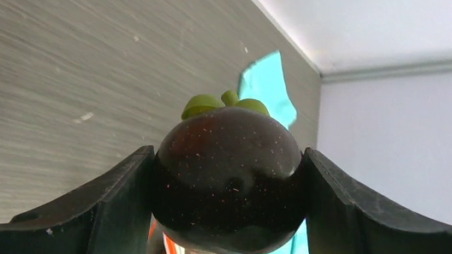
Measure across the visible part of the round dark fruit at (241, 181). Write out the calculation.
Real span ≈ 5.6 cm
Edge pixels: (151, 181), (305, 181)
Span in pixels = 305 − 151 = 154 px
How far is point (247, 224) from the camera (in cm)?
11.1
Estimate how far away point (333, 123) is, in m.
0.966
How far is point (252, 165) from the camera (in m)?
0.112
